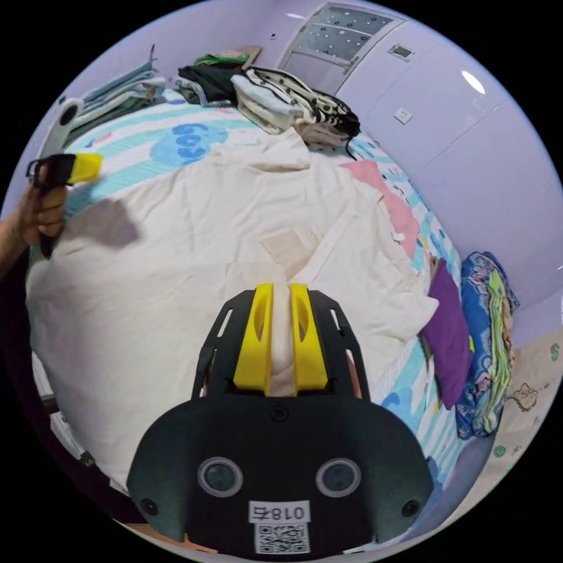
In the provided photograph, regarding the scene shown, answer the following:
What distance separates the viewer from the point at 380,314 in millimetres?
250

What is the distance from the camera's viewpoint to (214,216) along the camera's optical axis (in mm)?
205

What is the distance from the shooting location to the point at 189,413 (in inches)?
1.62

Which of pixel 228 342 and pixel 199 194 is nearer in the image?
pixel 228 342

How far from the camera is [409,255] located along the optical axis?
0.346 m

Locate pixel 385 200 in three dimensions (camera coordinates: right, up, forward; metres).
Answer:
(0.302, 0.246, 0.386)

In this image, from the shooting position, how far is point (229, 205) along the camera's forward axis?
22.1 centimetres

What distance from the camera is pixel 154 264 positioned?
0.498 feet

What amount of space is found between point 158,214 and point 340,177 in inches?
14.29

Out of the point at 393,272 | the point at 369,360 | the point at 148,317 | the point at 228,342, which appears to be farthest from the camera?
the point at 393,272

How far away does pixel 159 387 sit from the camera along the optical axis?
118 mm

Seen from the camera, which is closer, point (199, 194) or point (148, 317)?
point (148, 317)

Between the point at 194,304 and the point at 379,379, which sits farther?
the point at 379,379

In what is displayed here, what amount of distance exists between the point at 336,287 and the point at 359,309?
0.171 ft

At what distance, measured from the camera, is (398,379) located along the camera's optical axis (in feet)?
0.798

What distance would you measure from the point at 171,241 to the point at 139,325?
104 millimetres

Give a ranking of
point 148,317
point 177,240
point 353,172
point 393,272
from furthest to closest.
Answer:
point 353,172 → point 393,272 → point 177,240 → point 148,317

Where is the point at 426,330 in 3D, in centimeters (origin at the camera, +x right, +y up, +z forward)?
(31.4, -9.5, 26.7)

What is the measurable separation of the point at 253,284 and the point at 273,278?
0.090 feet

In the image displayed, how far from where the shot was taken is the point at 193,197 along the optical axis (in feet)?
0.666

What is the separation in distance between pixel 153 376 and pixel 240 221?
0.705ft

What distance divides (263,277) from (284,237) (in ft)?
0.244

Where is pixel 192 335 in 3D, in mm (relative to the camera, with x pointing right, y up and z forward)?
(-89, -50, 149)
